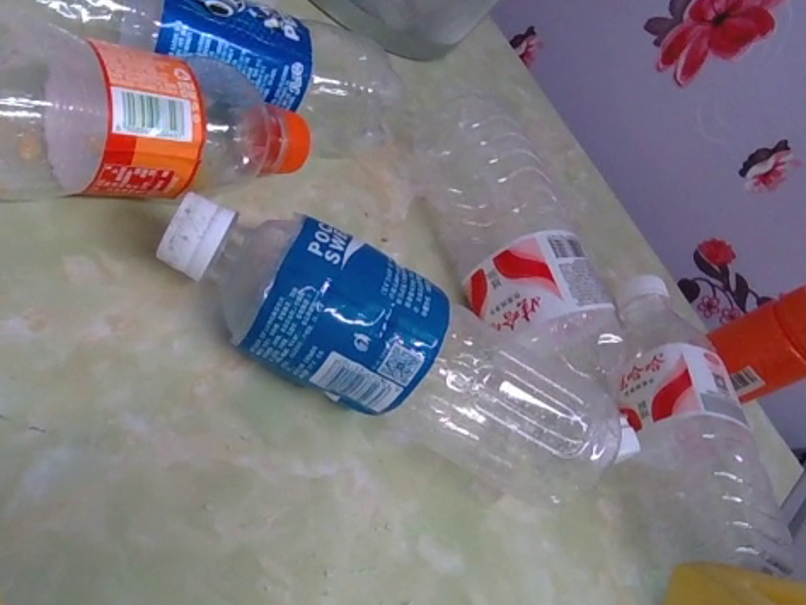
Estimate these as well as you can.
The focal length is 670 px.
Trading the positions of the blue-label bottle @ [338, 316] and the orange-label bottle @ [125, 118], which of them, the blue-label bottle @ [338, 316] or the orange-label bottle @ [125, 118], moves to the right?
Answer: the orange-label bottle
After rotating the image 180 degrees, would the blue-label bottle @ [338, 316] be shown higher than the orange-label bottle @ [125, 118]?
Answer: yes
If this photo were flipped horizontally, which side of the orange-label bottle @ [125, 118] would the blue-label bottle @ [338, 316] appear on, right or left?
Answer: left
